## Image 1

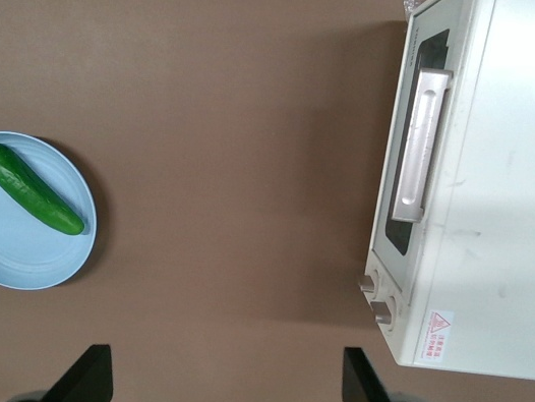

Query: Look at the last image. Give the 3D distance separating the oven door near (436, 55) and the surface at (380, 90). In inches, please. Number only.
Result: 5.6
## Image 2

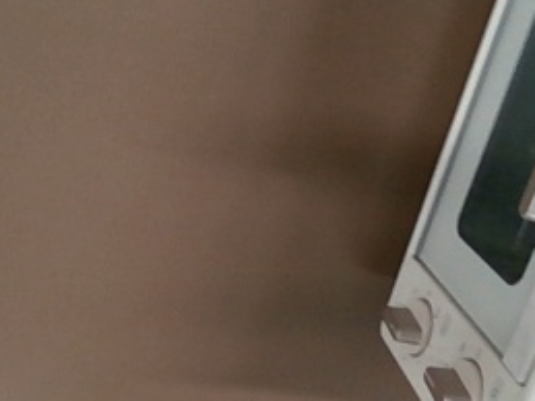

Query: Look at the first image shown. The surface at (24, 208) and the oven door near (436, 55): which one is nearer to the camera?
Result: oven door near (436, 55)
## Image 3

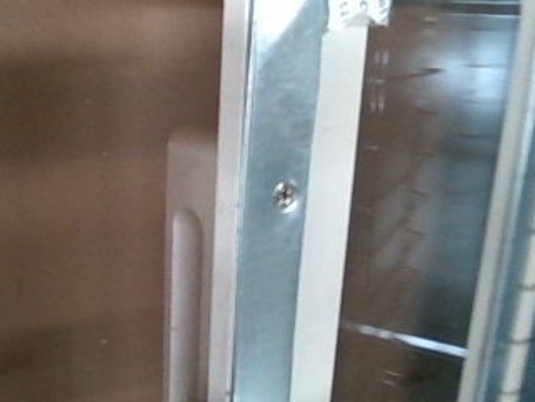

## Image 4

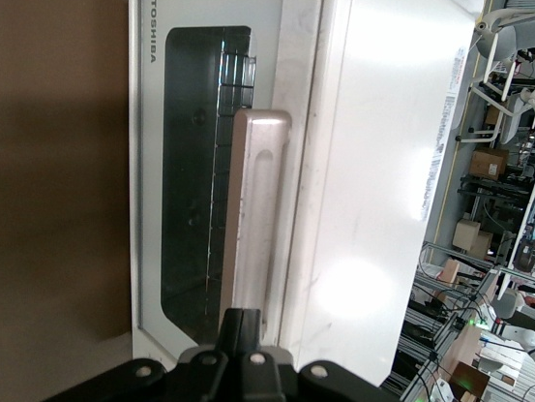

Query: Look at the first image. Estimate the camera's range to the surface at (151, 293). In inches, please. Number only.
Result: 23.0
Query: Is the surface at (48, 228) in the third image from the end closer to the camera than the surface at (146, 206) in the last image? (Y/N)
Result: N.
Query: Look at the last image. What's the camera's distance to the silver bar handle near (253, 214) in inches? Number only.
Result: 7.2
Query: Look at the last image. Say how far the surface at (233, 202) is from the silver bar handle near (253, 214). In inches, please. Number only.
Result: 0.5
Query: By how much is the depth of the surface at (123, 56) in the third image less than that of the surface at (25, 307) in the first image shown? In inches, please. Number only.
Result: 15.6
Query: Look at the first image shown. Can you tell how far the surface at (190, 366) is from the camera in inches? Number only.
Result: 24.0
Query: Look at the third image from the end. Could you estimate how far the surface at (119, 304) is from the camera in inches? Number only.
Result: 21.2
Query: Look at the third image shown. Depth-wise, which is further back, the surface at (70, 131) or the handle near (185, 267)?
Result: surface at (70, 131)
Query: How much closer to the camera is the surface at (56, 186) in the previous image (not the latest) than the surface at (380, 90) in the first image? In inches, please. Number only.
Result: 12.9
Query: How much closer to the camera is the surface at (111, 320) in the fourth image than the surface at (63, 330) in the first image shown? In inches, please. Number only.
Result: 9.2
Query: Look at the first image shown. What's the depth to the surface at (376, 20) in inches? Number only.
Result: 19.8
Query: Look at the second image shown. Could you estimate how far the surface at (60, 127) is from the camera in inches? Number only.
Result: 19.4
